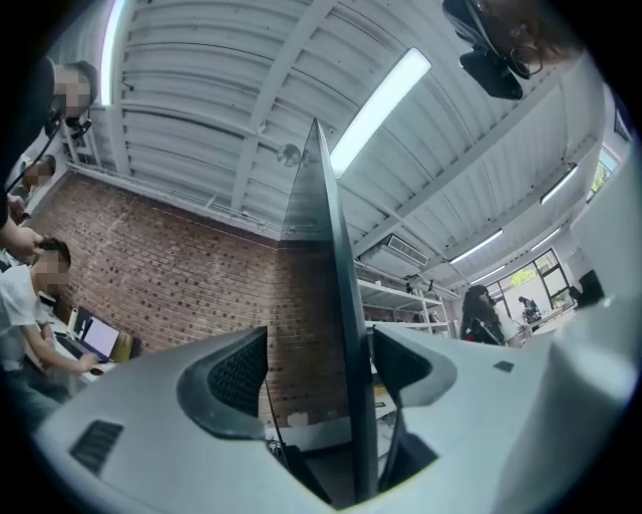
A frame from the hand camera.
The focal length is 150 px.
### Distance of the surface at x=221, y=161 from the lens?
1.40 meters

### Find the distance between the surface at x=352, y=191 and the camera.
1.80 meters

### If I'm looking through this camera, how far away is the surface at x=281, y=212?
2.09 meters

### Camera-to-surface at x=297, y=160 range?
1.11 meters

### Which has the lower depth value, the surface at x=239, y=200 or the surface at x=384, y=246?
the surface at x=239, y=200

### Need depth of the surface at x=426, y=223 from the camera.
2.18 meters

